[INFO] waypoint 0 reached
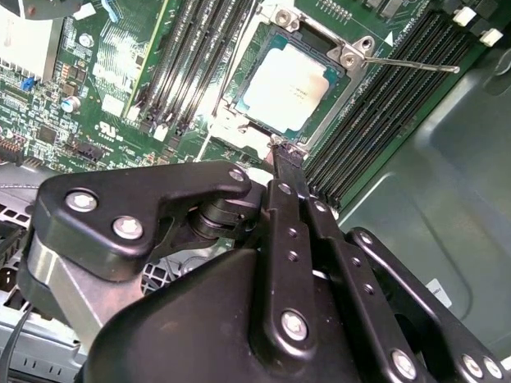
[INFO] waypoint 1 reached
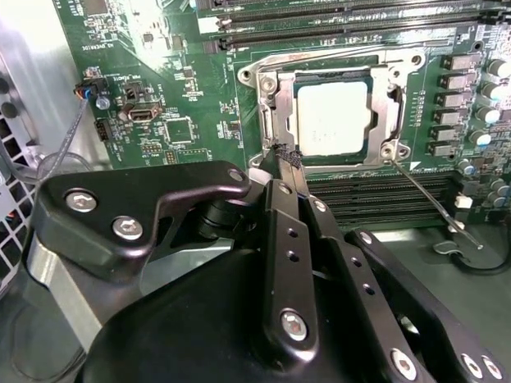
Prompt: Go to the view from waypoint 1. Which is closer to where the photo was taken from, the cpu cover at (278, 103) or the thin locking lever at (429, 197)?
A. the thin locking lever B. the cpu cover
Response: B

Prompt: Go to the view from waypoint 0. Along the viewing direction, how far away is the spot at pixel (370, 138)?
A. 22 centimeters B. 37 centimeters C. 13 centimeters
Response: A

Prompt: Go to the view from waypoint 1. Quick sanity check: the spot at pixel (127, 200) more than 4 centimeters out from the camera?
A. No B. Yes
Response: B

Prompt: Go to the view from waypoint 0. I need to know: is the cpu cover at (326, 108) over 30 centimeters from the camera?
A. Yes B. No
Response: B

